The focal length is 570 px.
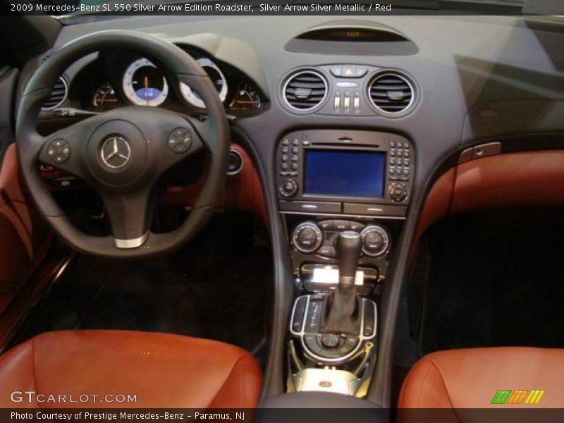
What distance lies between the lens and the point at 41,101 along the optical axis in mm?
1146

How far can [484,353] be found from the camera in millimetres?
1120

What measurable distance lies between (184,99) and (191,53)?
106 mm

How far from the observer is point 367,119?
1.37 m

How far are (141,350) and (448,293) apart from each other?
3.74 ft

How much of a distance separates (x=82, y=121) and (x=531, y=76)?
1036 mm

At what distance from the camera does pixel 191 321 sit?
191cm

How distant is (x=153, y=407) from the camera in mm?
1063

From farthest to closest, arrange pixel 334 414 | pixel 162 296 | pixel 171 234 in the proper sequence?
1. pixel 162 296
2. pixel 171 234
3. pixel 334 414

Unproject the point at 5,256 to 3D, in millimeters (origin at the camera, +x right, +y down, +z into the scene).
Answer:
(-707, 114, 1456)

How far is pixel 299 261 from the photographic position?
144 cm

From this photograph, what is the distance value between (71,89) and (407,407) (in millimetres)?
1069

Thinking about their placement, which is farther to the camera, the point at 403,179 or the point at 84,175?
the point at 403,179

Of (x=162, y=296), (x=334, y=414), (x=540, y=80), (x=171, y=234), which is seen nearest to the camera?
(x=334, y=414)

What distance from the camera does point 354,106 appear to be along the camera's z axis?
137 cm

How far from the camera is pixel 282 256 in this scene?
1.42m

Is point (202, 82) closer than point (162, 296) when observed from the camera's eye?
Yes

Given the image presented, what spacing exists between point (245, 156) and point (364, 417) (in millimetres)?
726

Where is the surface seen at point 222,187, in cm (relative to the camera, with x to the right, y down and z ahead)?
(-12, -5, 113)

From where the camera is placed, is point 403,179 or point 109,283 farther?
point 109,283

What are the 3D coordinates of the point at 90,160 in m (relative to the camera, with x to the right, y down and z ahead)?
(-0.38, -0.10, 1.13)

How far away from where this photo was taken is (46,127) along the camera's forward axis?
1429 millimetres

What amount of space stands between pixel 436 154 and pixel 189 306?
102 centimetres
